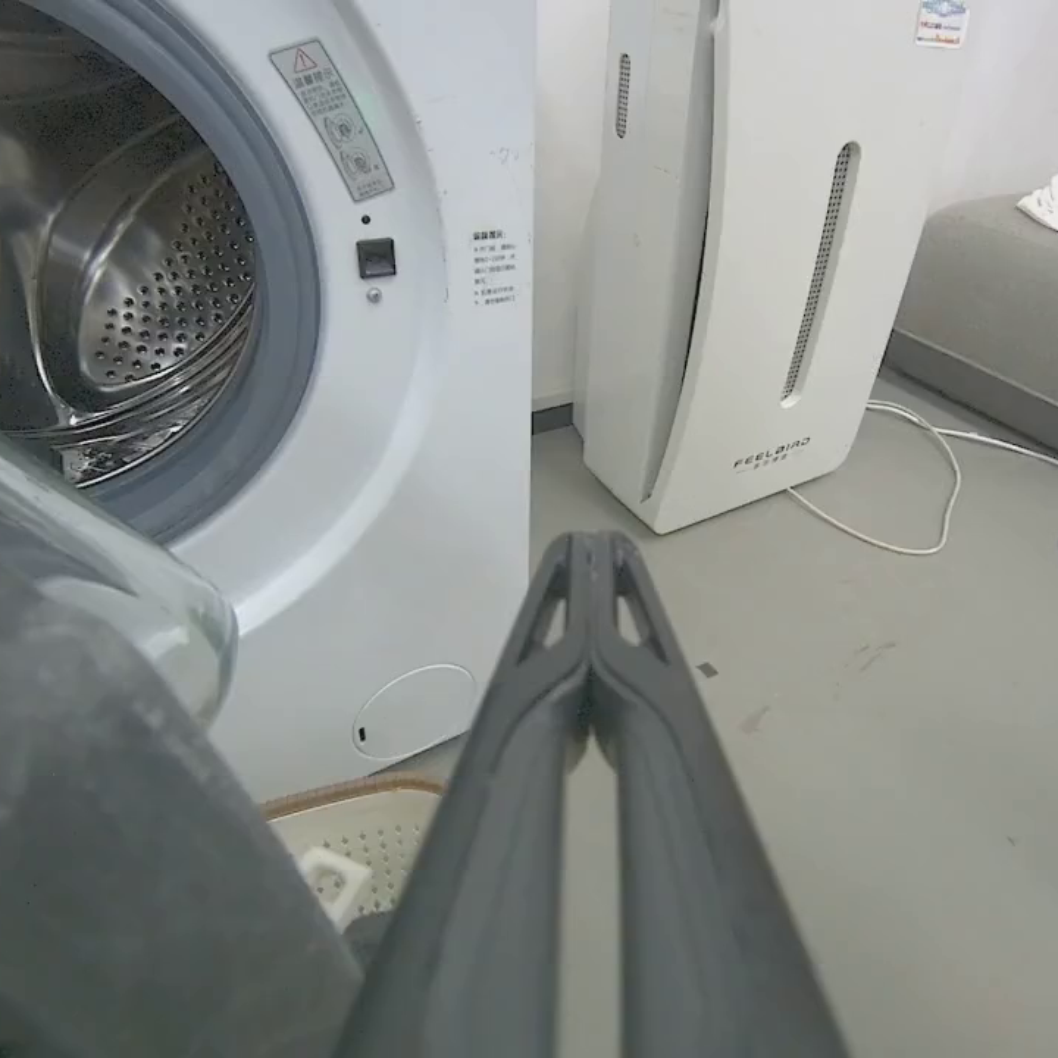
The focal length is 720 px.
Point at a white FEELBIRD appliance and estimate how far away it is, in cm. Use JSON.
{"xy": [760, 200], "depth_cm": 73.1}
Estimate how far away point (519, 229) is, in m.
0.442
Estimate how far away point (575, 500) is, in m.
1.054
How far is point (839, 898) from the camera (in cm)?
61.1
